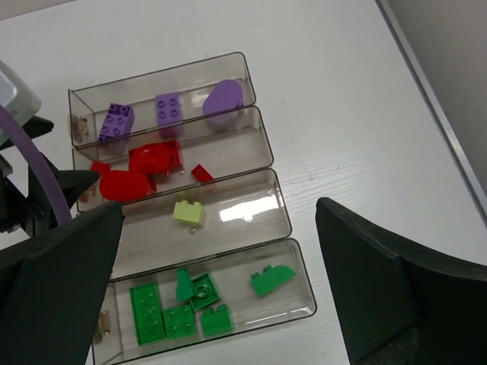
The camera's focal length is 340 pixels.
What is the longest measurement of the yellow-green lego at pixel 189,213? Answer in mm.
I make the yellow-green lego at pixel 189,213 about 36 mm.

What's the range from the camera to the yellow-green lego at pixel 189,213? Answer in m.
0.389 m or so.

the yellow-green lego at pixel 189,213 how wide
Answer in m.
Around 0.025 m, I'd say.

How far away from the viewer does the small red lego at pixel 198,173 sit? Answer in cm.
Roughly 42.0 cm.

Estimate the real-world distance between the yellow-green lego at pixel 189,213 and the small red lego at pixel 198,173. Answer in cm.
My estimate is 5.6 cm.

